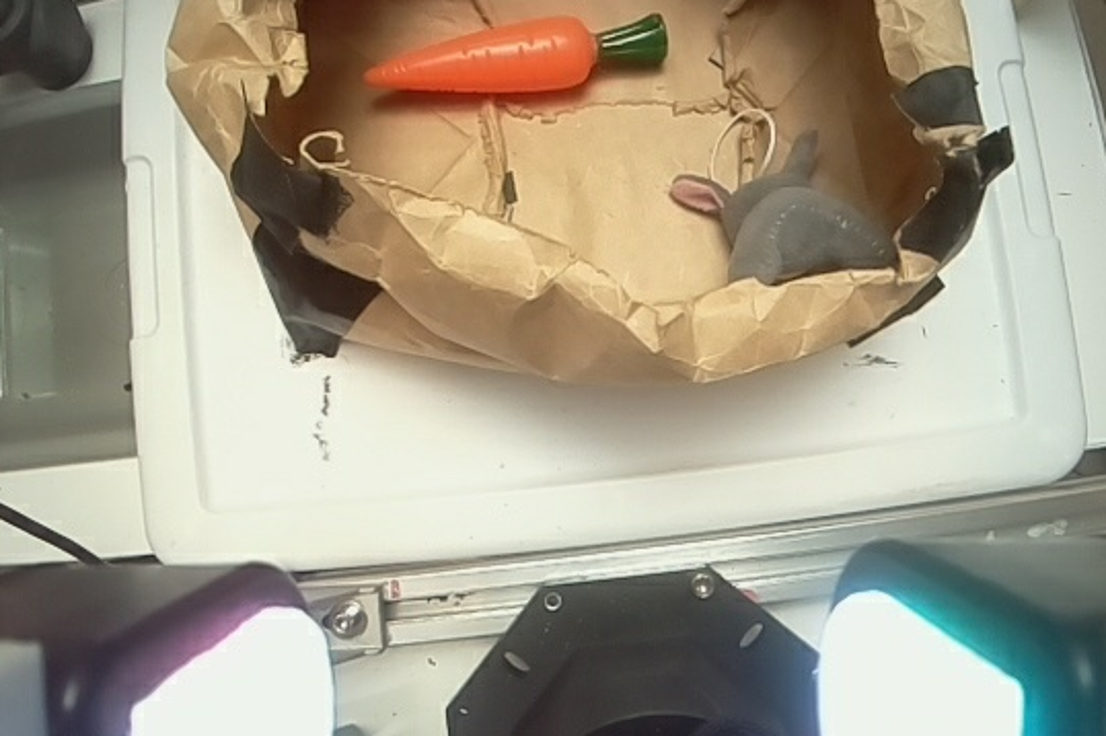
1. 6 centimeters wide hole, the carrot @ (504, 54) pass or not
yep
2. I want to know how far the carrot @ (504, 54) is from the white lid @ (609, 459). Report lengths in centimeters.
That's roughly 17.9 centimeters.
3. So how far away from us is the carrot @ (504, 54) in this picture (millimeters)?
It's 284 millimeters away.
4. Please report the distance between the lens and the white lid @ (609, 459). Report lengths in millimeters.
296 millimeters from the camera.
